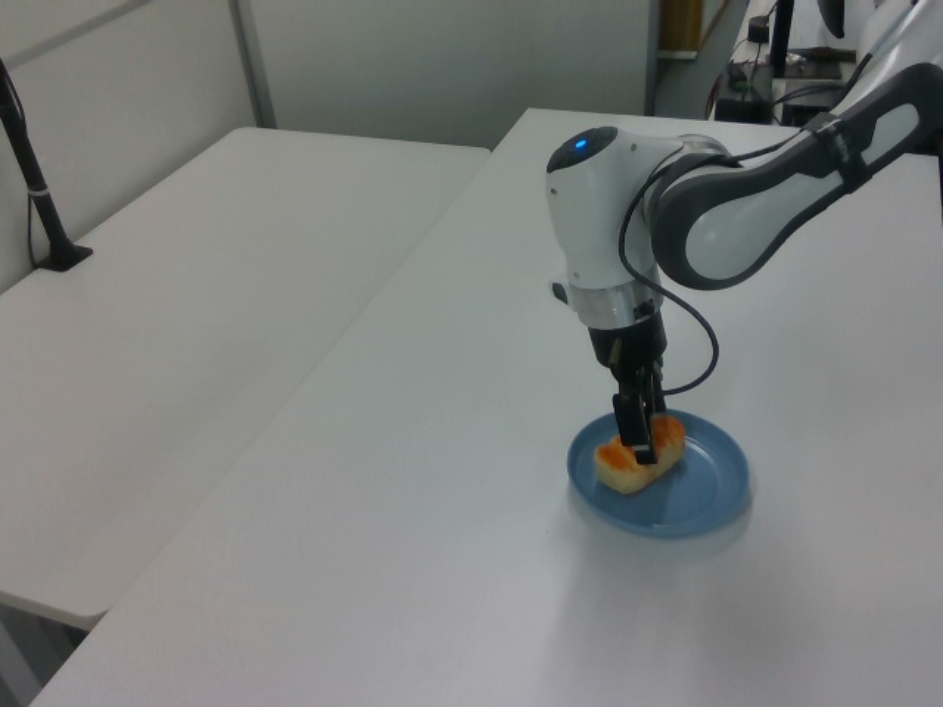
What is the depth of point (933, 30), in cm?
71.2
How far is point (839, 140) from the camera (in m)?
0.708
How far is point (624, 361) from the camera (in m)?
0.893
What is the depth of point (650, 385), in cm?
92.0
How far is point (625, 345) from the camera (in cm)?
88.3
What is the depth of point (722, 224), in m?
0.719
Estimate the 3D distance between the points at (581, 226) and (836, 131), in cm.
22.3
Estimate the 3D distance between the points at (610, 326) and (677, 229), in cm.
15.6
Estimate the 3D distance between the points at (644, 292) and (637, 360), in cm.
7.5
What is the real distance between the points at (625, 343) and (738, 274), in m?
0.164
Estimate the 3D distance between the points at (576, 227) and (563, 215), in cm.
1.6
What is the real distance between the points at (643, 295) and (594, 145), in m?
0.152
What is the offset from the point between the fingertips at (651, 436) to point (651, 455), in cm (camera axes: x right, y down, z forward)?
-1.0, 1.6, -4.8
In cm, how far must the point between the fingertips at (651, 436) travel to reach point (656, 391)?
5.3
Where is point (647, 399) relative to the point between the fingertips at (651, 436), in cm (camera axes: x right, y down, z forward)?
-1.8, -4.4, -6.7
